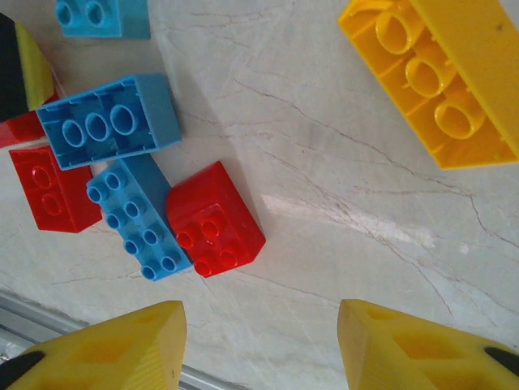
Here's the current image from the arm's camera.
Of the yellow lego near (x=442, y=56) and the blue brick near (x=130, y=190), how many sit further left in the photo than the blue brick near (x=130, y=190): none or one? Answer: None
After swapping the positions of the red lego near (x=213, y=225) and the blue lego near (x=125, y=118) in an editor, which side of the blue lego near (x=125, y=118) is the red lego near (x=213, y=225) on, left or right? Answer: Left
A rope from the camera is just long enough to reach the yellow lego near (x=442, y=56). Would it reach the blue lego near (x=125, y=118) too? Answer: No
After a 90-degree clockwise rotation of the image, is the red lego near (x=213, y=225) positioned below or above the blue brick near (x=130, y=190)? Answer: Below
With a barrier placed midway between the blue lego near (x=125, y=118) and the yellow lego near (x=442, y=56), which side of it in the image, left or right, would the arm reach to grab the yellow lego near (x=442, y=56)? Answer: Right
Stretching a string straight from the camera to each, which of the yellow lego near (x=442, y=56) or the blue lego near (x=125, y=118) needs less string? Answer: The yellow lego
